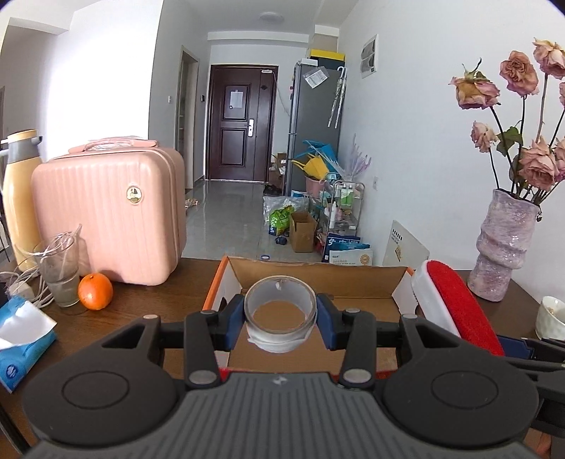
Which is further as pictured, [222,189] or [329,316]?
[222,189]

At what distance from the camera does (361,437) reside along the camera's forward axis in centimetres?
3.8

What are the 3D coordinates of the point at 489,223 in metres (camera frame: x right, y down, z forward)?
(0.453, -0.026, 0.443)

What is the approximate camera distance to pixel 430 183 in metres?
1.080

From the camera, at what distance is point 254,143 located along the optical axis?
4.398m

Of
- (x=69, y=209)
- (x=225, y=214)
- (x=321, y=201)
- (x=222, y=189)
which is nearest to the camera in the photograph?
(x=69, y=209)

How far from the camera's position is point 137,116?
2140 millimetres

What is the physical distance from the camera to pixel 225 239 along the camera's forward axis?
246.8 cm

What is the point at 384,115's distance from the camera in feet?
5.236

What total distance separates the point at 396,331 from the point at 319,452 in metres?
0.071

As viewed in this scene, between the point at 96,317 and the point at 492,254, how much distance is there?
0.757 meters

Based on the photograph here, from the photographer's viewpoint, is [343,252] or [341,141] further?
[341,141]

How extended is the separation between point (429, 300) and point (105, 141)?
54.1 cm

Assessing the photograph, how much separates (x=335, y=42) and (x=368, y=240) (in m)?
2.767

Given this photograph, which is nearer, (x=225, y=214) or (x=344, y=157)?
(x=344, y=157)

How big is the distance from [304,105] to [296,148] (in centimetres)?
49.9

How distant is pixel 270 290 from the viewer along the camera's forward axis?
15.7 cm

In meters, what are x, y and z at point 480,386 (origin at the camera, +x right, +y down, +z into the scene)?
(0.050, 0.038, 0.044)

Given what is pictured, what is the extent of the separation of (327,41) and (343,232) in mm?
2661

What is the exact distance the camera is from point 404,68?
4.037ft

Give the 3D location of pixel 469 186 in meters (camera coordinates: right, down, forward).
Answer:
(0.713, -0.184, 0.800)

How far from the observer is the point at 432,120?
102.3 centimetres

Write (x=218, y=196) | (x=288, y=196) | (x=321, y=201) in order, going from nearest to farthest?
1. (x=321, y=201)
2. (x=288, y=196)
3. (x=218, y=196)
